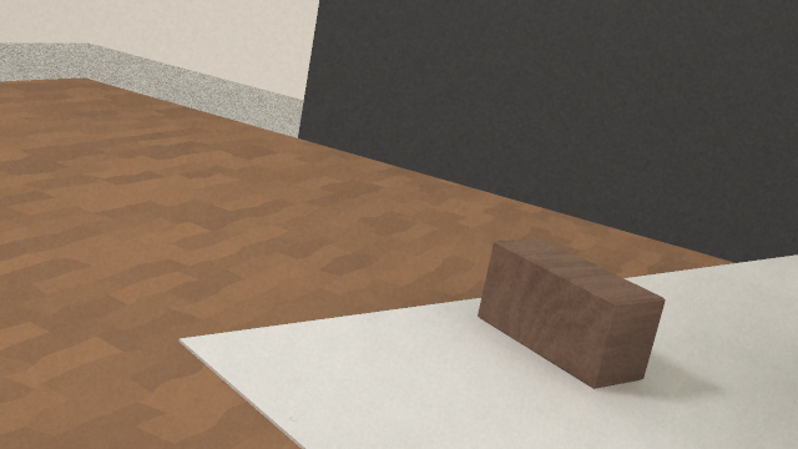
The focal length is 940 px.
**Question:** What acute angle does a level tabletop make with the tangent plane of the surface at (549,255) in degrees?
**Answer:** 0

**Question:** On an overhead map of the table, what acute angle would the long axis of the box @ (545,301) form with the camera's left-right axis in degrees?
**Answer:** 54

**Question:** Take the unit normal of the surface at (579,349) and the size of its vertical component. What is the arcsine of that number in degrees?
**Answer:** 0

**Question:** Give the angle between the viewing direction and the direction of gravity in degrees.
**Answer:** 74

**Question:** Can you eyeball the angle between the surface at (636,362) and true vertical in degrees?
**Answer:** 0

